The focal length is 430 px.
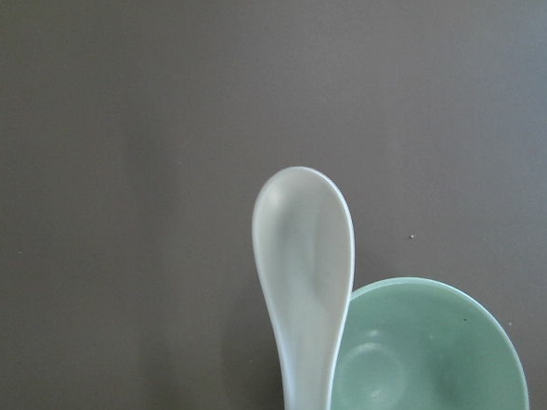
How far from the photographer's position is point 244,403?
0.26m

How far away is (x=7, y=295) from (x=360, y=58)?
0.906 feet

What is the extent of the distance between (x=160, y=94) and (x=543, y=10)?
0.32 meters

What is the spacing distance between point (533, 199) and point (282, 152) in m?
0.19

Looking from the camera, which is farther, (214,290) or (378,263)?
(378,263)

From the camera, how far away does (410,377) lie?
270 millimetres

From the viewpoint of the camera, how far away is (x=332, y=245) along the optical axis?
211mm

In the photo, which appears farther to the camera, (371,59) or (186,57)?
(371,59)

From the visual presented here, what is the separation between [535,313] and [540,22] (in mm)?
235

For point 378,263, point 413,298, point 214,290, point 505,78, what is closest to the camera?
point 413,298

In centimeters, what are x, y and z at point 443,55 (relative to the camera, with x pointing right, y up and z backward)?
(13.0, 11.4, -33.0)

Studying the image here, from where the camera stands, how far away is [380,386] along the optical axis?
0.27 meters

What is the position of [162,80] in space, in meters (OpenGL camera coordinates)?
(-0.073, 0.082, -0.286)

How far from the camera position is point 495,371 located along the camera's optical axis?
0.804 feet

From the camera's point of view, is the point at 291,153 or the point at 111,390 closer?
the point at 111,390

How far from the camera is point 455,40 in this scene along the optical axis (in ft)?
1.10

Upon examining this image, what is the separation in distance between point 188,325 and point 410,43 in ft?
0.84

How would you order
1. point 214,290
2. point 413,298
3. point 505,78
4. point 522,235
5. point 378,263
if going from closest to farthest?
point 413,298 < point 214,290 < point 378,263 < point 522,235 < point 505,78

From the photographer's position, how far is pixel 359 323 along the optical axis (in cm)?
25.5

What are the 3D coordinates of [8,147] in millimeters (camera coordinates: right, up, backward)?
(-160, 34, -261)

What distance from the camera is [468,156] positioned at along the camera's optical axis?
31.7 cm

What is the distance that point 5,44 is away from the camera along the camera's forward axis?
273mm

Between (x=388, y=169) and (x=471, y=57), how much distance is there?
11.9 centimetres
